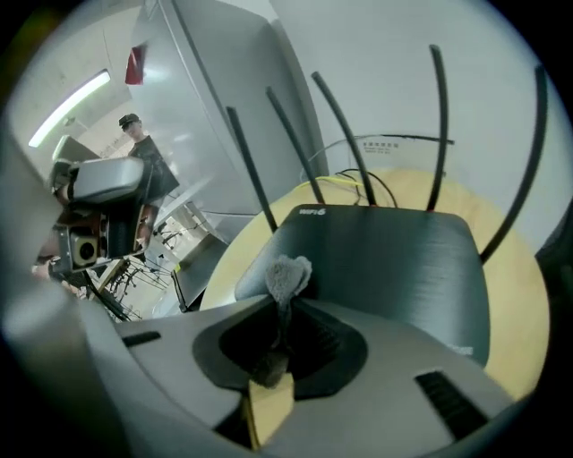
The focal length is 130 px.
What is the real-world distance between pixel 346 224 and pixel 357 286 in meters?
0.080

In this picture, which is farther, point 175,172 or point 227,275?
point 175,172

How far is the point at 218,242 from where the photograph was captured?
2.553ft

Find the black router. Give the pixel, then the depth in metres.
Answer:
[384,254], 0.116 metres

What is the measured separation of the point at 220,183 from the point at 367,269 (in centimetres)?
45.0

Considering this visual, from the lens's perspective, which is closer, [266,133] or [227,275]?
[227,275]

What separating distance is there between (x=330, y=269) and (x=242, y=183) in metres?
0.325

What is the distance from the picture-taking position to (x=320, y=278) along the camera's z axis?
124 mm

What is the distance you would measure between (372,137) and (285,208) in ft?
1.125

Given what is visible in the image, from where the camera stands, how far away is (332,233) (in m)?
0.160

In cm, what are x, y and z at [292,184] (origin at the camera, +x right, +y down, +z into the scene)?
(2.7, -18.8, 57.0)

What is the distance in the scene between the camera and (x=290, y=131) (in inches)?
6.34

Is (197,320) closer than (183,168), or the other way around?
(197,320)

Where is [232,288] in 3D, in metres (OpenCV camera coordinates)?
(-0.088, 0.100, 0.203)

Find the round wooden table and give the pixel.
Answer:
[527, 294]

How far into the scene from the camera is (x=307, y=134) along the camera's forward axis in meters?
0.644

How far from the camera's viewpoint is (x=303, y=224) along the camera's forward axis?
188 millimetres

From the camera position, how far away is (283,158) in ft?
1.641

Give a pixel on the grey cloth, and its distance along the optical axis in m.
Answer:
[289,275], 0.104 m

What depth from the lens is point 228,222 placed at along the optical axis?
0.567 meters
